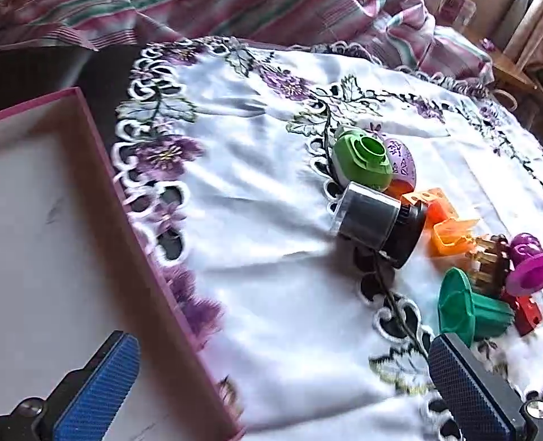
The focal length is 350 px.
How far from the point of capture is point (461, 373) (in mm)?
82

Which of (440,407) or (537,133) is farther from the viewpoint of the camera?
(537,133)

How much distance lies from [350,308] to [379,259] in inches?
2.20

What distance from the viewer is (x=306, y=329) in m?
0.213

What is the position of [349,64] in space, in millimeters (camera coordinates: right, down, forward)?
(112, -227, 462)

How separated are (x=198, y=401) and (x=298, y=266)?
4.60 inches

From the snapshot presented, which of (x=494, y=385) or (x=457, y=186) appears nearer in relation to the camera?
(x=494, y=385)

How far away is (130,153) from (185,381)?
0.183m

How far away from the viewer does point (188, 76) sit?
35.5cm

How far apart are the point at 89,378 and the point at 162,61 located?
0.369 m

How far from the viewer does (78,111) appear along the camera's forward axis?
9.78 inches

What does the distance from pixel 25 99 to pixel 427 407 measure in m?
0.455

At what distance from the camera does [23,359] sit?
149 mm

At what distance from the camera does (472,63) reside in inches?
22.18

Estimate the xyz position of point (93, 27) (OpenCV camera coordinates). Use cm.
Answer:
(-29.0, -31.3, 44.8)

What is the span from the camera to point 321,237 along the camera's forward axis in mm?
266

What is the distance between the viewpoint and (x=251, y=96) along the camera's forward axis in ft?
1.173

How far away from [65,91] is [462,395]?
327 millimetres

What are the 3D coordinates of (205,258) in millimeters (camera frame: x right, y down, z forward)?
(-44, 25, 225)

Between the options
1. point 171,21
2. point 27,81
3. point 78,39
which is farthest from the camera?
point 171,21

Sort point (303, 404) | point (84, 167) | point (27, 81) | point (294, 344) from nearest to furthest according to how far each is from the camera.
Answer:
point (303, 404)
point (294, 344)
point (84, 167)
point (27, 81)

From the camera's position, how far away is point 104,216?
217 mm
